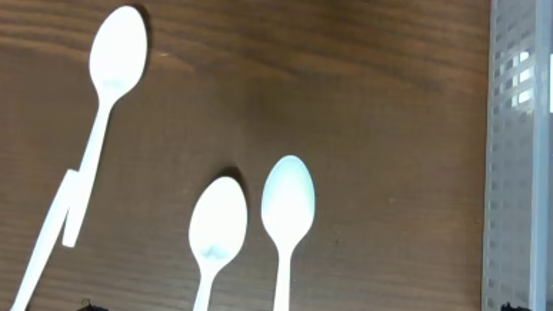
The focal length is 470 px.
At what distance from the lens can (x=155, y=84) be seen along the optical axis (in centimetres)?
33.6

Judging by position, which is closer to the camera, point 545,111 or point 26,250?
point 545,111

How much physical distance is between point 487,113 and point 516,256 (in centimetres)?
11.7

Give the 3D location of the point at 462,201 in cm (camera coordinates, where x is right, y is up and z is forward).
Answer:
(13.6, -3.4, 33.2)

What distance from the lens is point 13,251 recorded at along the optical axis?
322 mm

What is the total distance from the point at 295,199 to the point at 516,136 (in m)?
0.149

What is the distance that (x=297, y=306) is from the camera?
0.322 metres

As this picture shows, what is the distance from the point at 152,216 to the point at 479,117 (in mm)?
248

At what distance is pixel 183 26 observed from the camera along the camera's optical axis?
0.341 m

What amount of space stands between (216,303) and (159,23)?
0.203 metres

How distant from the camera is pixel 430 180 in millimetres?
333

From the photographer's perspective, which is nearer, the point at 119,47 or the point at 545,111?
the point at 545,111

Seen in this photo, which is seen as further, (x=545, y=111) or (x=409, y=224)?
(x=409, y=224)

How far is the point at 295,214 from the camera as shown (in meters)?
0.323

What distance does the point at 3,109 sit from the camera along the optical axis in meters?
0.331

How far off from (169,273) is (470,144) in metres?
0.236

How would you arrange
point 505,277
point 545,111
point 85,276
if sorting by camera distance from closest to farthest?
point 545,111 → point 505,277 → point 85,276

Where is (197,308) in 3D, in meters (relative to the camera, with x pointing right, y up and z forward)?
(-0.054, -0.106, 0.319)

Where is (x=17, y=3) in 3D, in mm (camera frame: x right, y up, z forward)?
(-183, 108, 339)

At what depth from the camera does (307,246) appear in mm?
326

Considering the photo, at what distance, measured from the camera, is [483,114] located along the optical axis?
0.339 m

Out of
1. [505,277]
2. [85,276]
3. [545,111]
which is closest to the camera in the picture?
[545,111]

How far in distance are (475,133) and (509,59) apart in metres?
0.059
